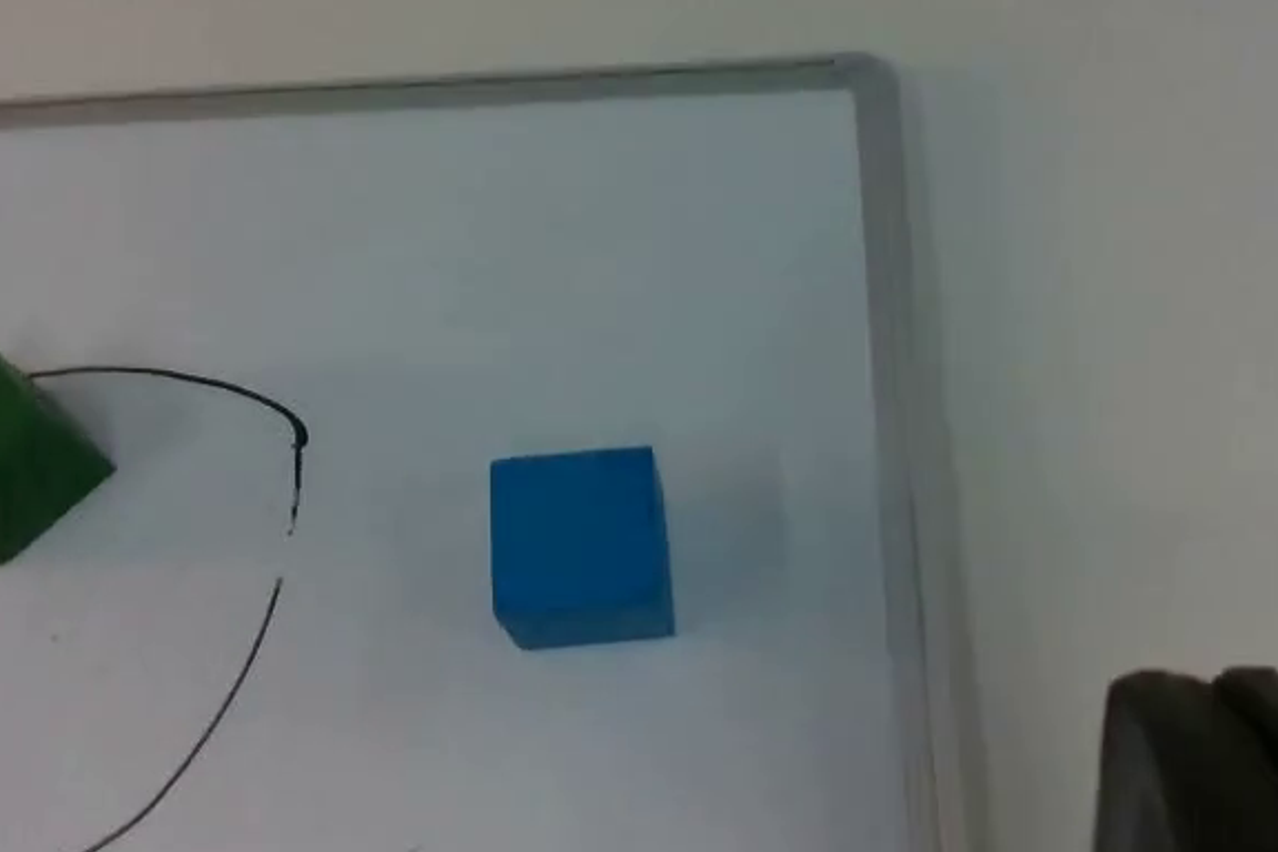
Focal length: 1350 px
Is the blue cube at pixel x=582, y=575 more than 3 centimetres wide, edge to edge?
Yep
Looking at this photo, what's the depth of the green cube at pixel x=38, y=464? Reply in plain English.
Measured from the camera, the green cube at pixel x=38, y=464 is 44.3 centimetres away.
